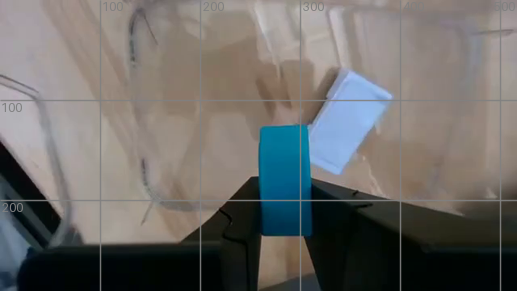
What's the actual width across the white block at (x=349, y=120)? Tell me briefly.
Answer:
Probably around 0.035m.
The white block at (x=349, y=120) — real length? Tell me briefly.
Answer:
close to 0.063m
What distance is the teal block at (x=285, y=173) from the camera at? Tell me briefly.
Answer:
0.085m, roughly.
